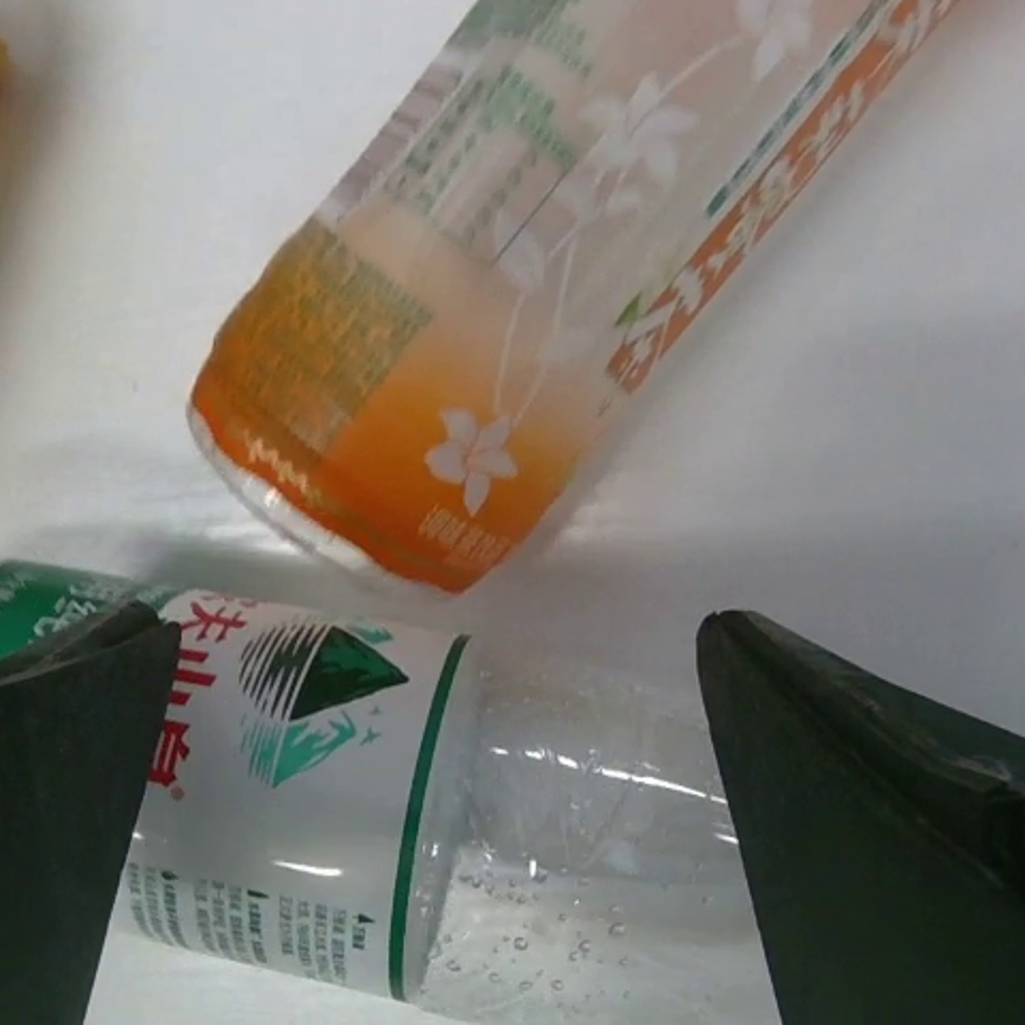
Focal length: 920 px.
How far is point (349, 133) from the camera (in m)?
0.199
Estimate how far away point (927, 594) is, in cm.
17.7
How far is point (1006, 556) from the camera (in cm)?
17.4
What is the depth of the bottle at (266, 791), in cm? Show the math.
True size ≈ 5.6 cm
Edges: (226, 955), (310, 613)
Size in pixels = √((310 - 226)² + (955 - 613)²) = 352 px
Distance from the camera = focal length × true size / size in pixels = 920 × 5.6 / 352 = 14.6 cm
